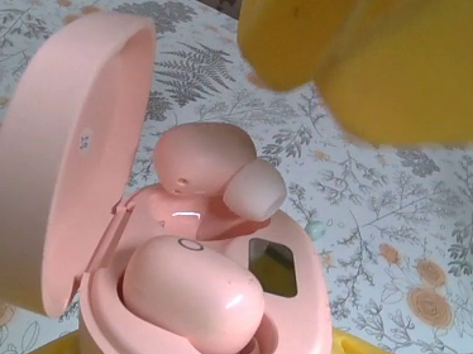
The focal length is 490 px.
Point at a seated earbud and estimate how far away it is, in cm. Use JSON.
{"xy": [182, 287], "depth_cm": 6.7}
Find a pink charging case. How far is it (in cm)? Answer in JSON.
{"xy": [30, 230], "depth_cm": 6.1}
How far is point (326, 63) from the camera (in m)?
0.067
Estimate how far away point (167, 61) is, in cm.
59.8
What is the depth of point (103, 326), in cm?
6.6
